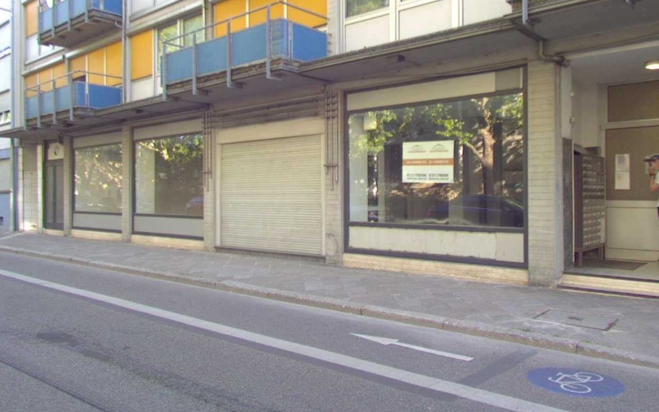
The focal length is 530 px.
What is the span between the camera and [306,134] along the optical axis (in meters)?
11.1

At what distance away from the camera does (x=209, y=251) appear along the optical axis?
13.1 m

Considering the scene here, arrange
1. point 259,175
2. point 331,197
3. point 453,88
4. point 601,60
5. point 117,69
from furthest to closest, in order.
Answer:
point 117,69, point 259,175, point 331,197, point 453,88, point 601,60

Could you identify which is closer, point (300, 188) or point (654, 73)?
point (654, 73)

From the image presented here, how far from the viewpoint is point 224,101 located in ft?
41.3

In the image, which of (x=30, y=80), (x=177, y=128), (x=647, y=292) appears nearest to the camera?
(x=647, y=292)

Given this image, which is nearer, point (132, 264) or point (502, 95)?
point (502, 95)

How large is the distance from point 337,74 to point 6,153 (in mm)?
18136

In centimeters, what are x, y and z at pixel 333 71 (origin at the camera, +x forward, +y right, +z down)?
(954, 6, -236)

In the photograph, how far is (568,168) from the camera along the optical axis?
8.21m

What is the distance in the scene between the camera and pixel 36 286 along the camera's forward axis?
372 inches

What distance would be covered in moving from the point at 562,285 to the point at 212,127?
8.51 meters

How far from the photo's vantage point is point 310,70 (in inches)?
380

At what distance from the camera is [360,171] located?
10751 mm

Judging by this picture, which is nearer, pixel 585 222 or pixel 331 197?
pixel 585 222

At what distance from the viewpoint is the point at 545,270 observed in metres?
7.96

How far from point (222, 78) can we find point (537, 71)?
590 centimetres

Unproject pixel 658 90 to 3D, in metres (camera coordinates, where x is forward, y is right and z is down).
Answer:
(9.12, 5.56, -1.89)

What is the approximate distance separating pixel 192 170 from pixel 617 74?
1665cm

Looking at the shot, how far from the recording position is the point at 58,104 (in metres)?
15.3

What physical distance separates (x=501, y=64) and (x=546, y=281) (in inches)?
130

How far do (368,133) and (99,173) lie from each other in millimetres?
12047

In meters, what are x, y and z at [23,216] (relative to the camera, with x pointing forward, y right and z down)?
(20.72, -12.03, 0.40)
